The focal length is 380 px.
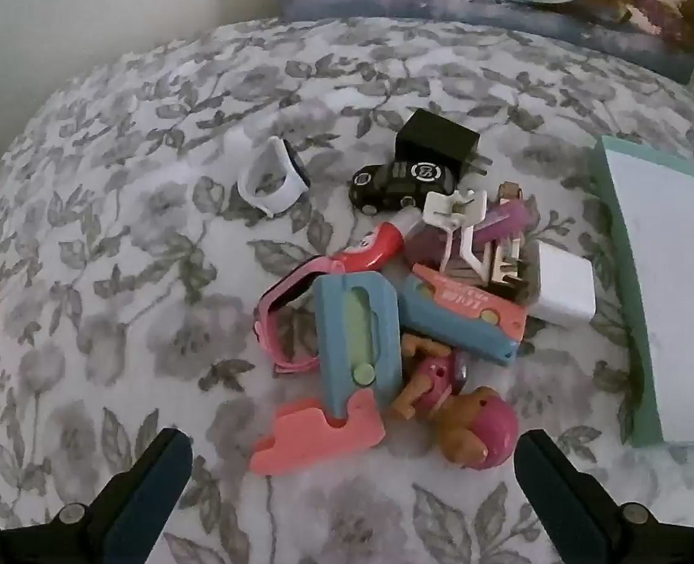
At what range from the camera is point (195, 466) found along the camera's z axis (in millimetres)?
187

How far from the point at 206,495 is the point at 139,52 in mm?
661

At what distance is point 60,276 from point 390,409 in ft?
0.994

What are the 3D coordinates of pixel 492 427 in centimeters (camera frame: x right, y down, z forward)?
(6.5, 6.3, 15.2)

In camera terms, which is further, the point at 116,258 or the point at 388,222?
the point at 116,258

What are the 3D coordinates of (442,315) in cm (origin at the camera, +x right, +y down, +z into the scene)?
(4.8, 1.6, 18.7)

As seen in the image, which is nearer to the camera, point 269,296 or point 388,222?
point 269,296

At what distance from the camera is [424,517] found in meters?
0.163

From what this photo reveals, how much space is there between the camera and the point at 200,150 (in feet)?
0.993

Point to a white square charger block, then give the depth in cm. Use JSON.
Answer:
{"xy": [564, 287], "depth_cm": 18.5}

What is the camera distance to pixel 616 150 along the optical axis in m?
0.239

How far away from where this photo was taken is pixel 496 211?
0.694 feet

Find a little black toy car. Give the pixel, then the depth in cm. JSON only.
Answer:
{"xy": [403, 185], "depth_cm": 23.6}

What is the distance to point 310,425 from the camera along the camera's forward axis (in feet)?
0.559

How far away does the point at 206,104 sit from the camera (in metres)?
0.354

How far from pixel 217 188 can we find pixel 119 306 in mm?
118

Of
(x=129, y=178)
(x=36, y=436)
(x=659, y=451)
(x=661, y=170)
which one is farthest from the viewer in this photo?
(x=129, y=178)

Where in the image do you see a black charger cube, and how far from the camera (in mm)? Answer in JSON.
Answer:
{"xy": [437, 141], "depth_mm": 248}

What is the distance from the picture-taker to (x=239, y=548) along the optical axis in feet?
0.533

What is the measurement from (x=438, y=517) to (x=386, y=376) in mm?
79
